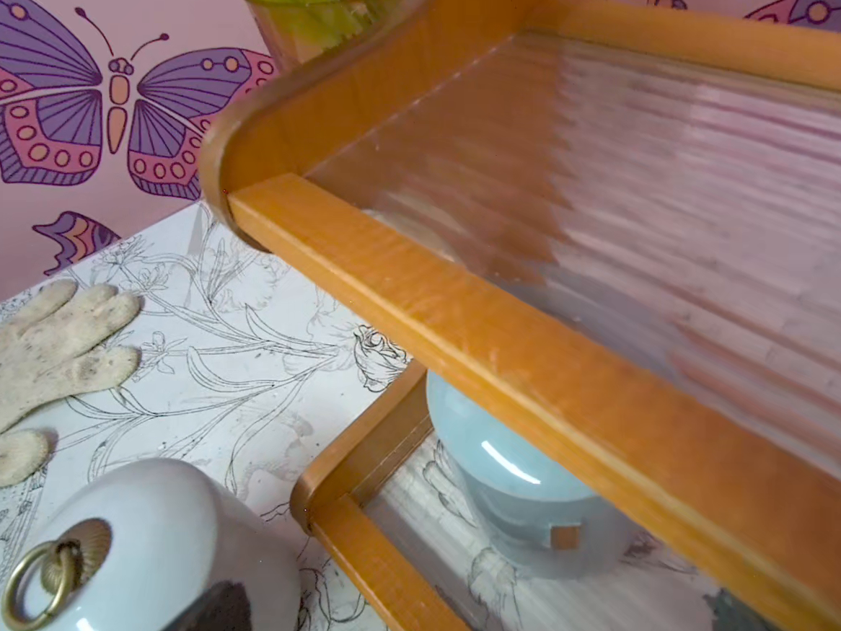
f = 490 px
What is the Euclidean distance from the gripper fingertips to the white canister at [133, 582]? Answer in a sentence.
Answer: The white canister at [133, 582] sits 0.123 m from the gripper's fingertips.
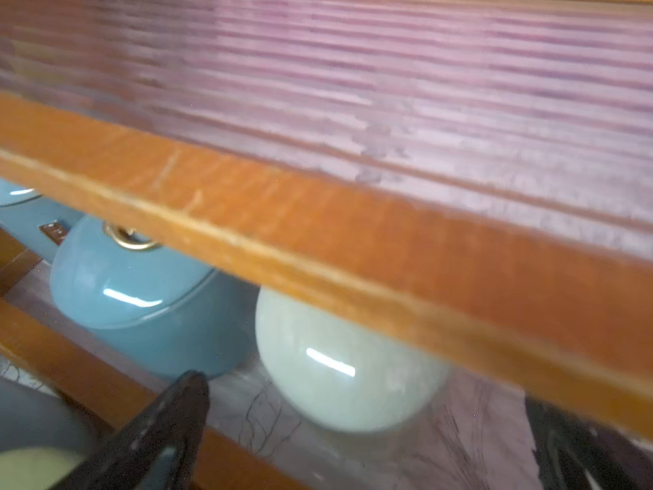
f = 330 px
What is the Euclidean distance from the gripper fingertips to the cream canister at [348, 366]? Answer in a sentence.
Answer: The cream canister at [348, 366] sits 0.008 m from the gripper's fingertips.
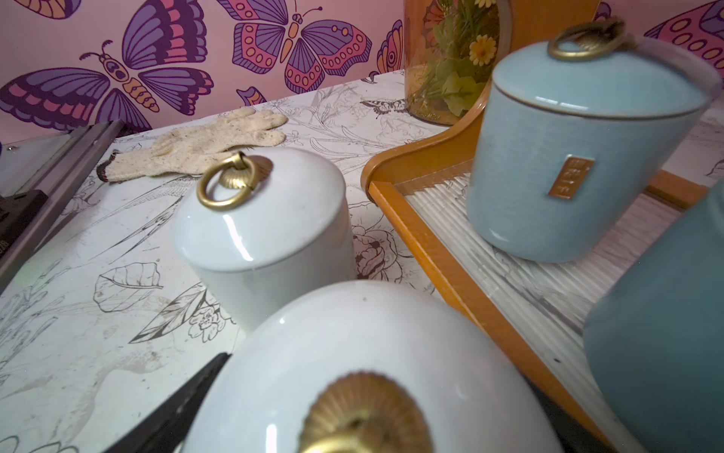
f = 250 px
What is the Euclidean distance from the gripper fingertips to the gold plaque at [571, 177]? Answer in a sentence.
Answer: The gold plaque at [571, 177] sits 0.117 m from the gripper's fingertips.
